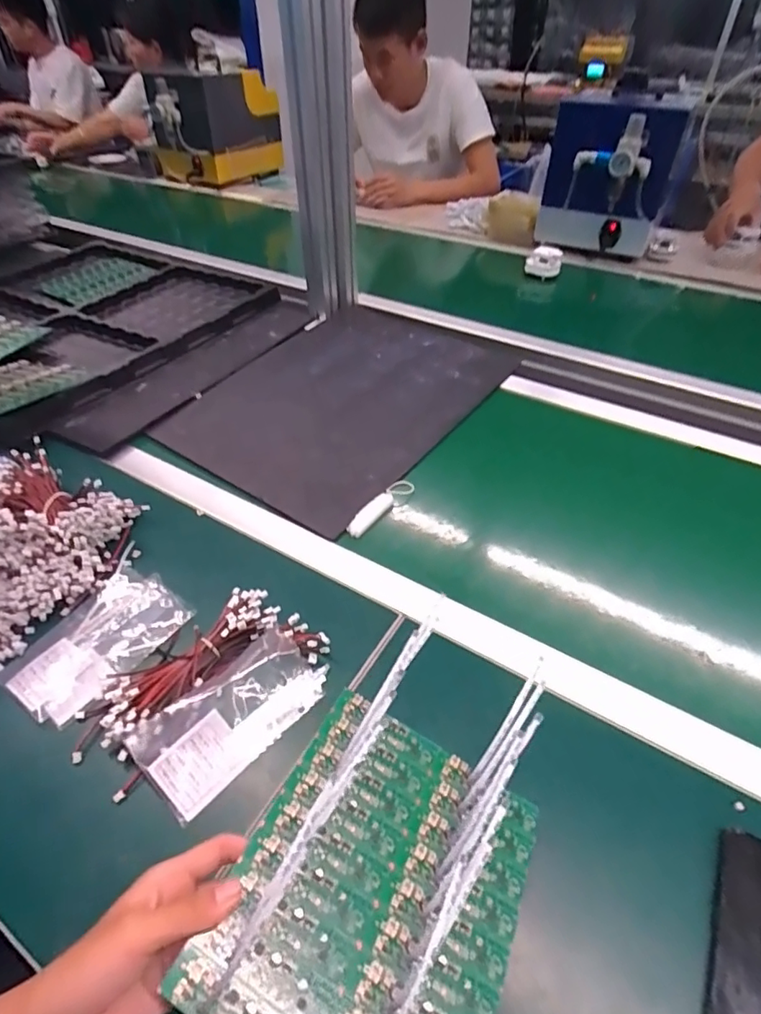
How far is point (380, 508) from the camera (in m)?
0.622
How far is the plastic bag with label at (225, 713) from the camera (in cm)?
44.3
